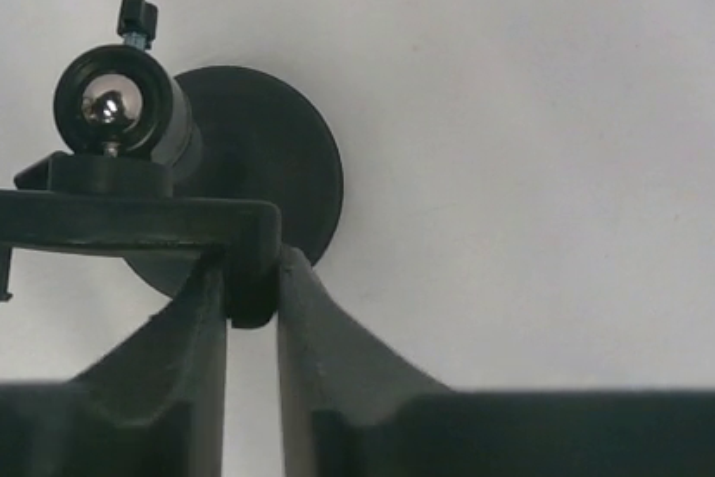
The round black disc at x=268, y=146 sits 309 millimetres from the camera.
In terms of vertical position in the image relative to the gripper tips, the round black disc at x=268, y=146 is further up.
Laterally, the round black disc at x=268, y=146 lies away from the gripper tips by 6 millimetres right.
